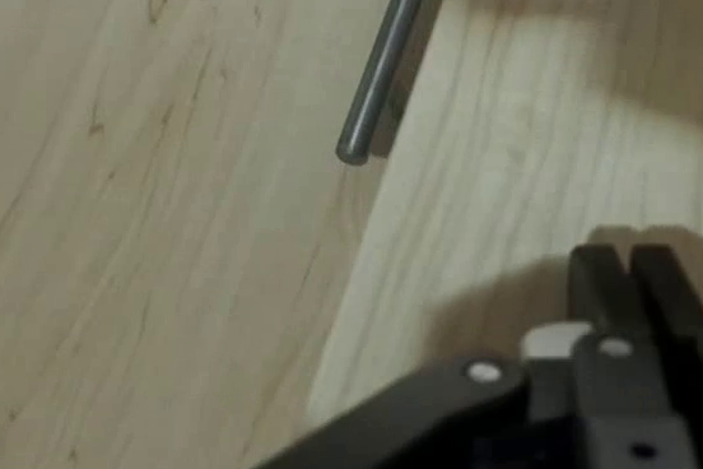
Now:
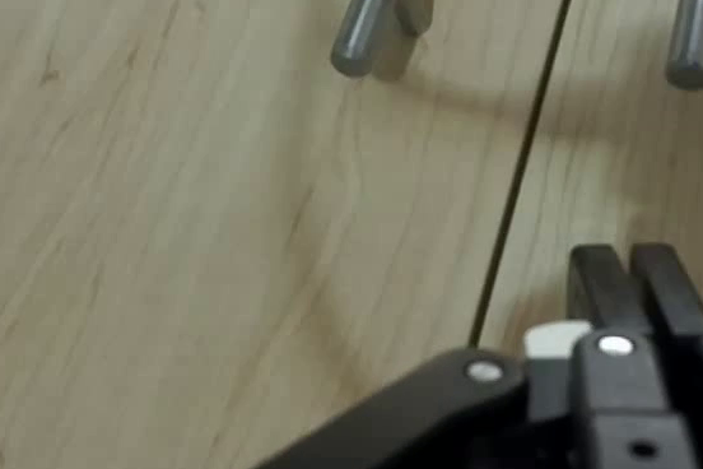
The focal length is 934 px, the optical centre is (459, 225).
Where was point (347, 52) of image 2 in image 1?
[348, 150]
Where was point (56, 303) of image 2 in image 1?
[112, 330]
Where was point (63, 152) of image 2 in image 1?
[111, 198]
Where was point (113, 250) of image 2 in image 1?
[158, 287]
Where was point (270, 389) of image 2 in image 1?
[286, 410]
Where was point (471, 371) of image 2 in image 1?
on the gripper
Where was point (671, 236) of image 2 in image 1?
hidden
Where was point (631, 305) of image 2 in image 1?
on the gripper
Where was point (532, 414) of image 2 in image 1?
on the gripper
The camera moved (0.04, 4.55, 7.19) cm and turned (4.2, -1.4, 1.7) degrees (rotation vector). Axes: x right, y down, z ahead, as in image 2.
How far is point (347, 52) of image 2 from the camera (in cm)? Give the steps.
Same point in image 1: (348, 150)
Lens distortion: small
With the camera's turn undone = (348, 150) rotated by (-4.2, 1.4, -1.7) degrees = (370, 222)
Disparity in y = 222 - 52 = 170 px
Pixels from centre = 222 - 225 = -3 px
Depth = (focal length · move down - pixels from centre · move ahead) / disparity = (934 · 4.55 - (-3) · 7.19) / 170 = (4249.7 - (-21.57)) / 170 = 4271.27 / 170 = 25.1 cm
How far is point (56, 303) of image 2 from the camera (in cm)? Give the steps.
Same point in image 1: (112, 330)
Lens distortion: small
With the camera's turn undone = (112, 330) rotated by (-4.2, 1.4, -1.7) degrees = (138, 409)
Disparity in y = 409 - 303 = 106 px
Pixels from centre = 409 - 225 = 184 px
Depth = (focal length · move down - pixels from centre · move ahead) / disparity = (934 · 4.55 - 184 · 7.19) / 106 = (4249.7 - 1322.96) / 106 = 2926.74 / 106 = 27.6 cm
